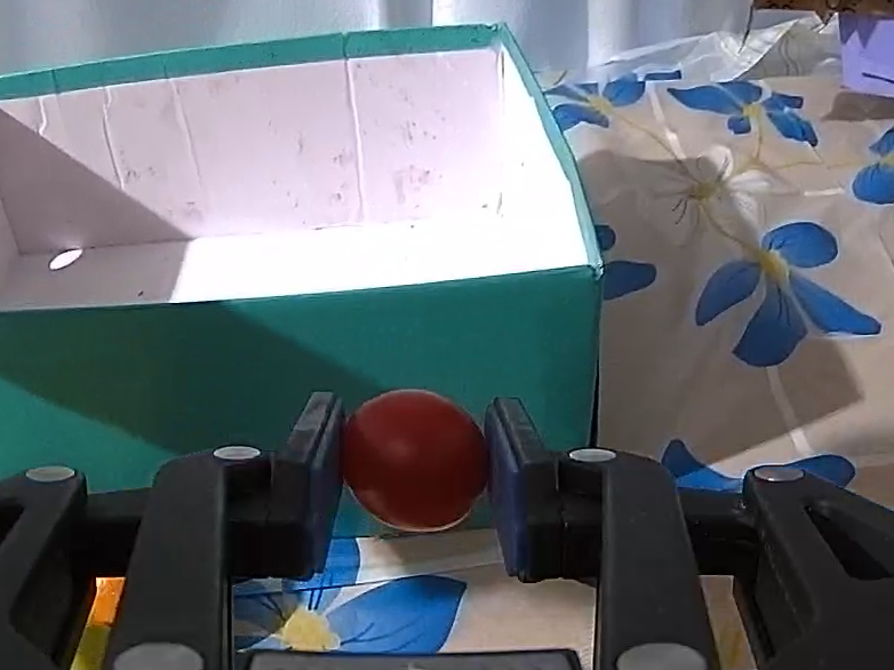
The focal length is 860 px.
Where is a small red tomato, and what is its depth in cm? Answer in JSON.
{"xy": [414, 456], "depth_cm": 12.0}
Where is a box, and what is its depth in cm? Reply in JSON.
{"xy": [154, 250], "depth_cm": 44.8}
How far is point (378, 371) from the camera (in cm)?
23.8
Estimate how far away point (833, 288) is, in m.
0.37
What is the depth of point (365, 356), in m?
0.23
